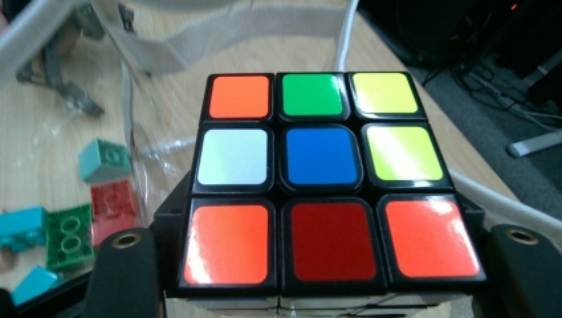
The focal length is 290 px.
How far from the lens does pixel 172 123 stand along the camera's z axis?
1.095 ft

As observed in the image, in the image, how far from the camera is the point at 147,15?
16.73 inches

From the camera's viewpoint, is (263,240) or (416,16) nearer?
(263,240)

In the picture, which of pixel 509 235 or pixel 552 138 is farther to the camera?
pixel 552 138

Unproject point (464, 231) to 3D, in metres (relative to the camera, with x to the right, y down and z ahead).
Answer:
(0.041, 0.016, 0.064)

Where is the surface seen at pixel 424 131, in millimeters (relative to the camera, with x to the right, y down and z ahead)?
(40, -7, 79)

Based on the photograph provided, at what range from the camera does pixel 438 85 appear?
1621 mm

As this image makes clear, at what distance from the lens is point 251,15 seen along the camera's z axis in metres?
0.212

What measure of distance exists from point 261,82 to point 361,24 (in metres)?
0.516

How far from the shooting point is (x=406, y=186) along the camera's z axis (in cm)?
7.0

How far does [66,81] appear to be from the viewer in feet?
1.056

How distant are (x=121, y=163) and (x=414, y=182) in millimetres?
285

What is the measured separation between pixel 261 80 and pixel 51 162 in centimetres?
29.1

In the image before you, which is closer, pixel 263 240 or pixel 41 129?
pixel 263 240

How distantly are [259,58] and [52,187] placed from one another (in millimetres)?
295

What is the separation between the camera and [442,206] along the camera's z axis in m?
0.067

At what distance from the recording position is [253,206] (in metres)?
0.068
